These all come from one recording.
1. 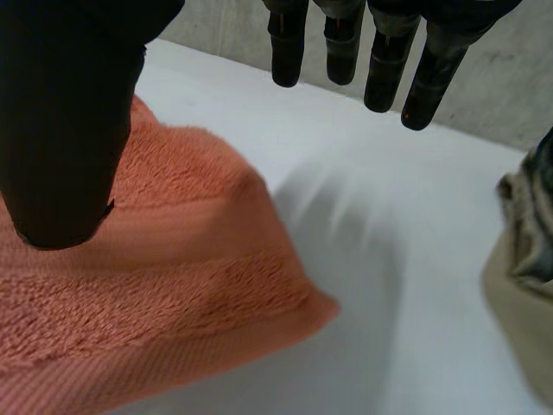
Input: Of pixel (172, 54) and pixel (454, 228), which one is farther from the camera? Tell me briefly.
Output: Looks like pixel (172, 54).
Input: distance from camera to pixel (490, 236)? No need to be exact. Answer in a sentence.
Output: I'd say 10 inches.
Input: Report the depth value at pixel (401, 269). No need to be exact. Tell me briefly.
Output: 8 inches from the camera.
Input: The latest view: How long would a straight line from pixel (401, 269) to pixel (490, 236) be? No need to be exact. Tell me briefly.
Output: Close to 4 inches.
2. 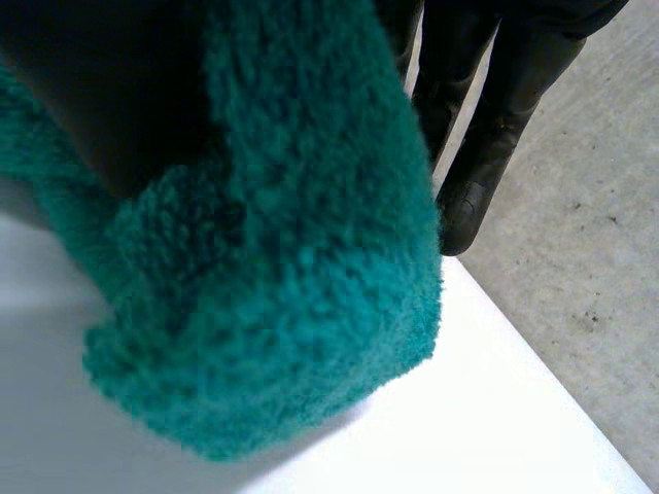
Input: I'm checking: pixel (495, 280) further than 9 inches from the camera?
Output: Yes.
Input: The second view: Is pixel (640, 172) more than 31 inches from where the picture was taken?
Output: No.
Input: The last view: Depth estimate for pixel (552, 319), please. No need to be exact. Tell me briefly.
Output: Depth: 19 inches.
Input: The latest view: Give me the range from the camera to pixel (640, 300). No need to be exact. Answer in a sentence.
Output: Pixel (640, 300) sits about 18 inches away.
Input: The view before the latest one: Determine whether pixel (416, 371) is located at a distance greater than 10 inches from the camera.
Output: No.
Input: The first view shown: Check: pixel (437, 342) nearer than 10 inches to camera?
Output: Yes.
